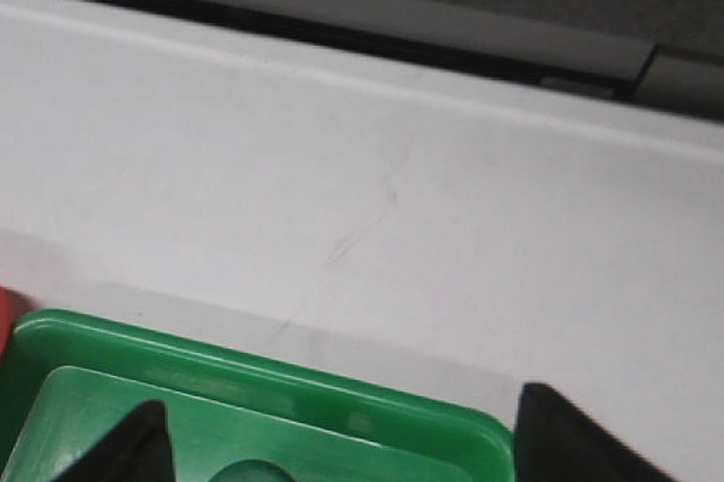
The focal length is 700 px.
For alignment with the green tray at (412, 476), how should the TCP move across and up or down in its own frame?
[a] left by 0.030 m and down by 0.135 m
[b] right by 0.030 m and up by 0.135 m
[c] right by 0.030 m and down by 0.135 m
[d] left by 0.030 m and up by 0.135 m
[c]
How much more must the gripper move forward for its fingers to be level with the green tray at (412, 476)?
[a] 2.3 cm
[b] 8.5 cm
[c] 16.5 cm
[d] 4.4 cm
[c]
